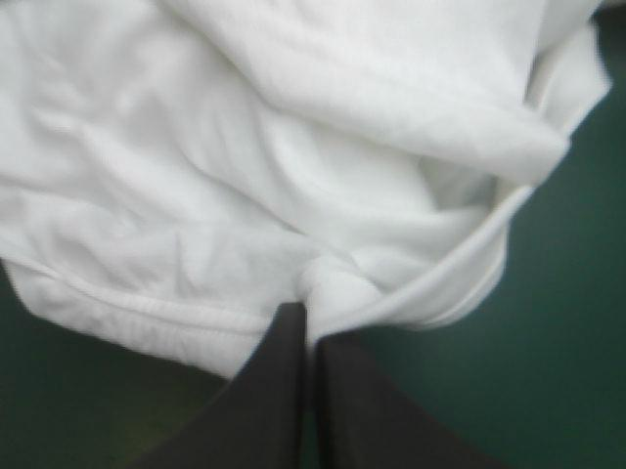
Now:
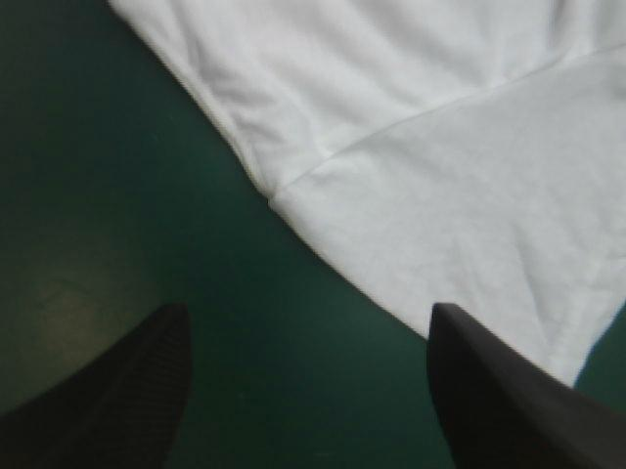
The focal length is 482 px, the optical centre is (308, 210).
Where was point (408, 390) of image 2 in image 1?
out of view
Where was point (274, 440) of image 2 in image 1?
out of view
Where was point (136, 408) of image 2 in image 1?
on the gripper
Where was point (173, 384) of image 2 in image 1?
on the gripper
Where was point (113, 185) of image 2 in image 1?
out of view
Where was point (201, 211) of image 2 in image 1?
out of view
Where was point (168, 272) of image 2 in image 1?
out of view
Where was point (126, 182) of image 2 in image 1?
out of view
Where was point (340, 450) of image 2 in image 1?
out of view
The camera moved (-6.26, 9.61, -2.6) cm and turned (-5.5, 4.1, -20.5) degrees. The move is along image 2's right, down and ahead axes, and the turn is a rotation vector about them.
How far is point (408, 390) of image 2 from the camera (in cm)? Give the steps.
In image 1: out of view, so can't triangulate
Estimated depth ~ 24.5 cm
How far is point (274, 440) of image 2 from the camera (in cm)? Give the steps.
In image 1: out of view, so can't triangulate
Estimated depth ~ 23.8 cm
